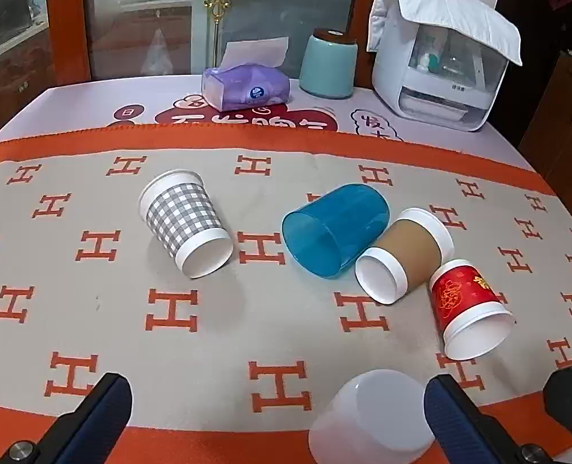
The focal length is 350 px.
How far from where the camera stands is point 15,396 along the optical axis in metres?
0.199

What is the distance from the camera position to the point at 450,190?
0.492m

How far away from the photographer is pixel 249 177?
0.439 m

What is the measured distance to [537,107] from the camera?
1.783 metres

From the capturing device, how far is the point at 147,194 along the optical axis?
307 mm

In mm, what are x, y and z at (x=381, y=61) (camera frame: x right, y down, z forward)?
(201, -365, 657)

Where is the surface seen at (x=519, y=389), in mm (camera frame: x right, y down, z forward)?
(238, 148, 267)

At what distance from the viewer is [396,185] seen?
0.475m

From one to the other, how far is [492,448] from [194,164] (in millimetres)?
445

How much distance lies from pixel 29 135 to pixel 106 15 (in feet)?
1.121

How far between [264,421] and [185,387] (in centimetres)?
6.5

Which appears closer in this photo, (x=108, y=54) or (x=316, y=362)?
(x=316, y=362)

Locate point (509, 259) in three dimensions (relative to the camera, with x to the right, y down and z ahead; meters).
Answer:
(0.303, 0.028, 0.403)

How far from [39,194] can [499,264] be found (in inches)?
23.86

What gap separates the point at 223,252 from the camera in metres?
0.313

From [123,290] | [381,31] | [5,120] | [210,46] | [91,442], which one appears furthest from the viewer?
[5,120]

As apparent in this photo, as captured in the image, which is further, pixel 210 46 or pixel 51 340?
pixel 210 46

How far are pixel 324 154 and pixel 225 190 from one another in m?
0.168

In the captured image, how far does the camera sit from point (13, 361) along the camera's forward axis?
22.1 cm

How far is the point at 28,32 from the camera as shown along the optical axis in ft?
4.403

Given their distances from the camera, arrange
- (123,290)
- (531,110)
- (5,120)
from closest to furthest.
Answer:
(123,290), (5,120), (531,110)

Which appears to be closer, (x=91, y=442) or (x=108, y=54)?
(x=91, y=442)

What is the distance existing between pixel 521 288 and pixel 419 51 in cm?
45.9
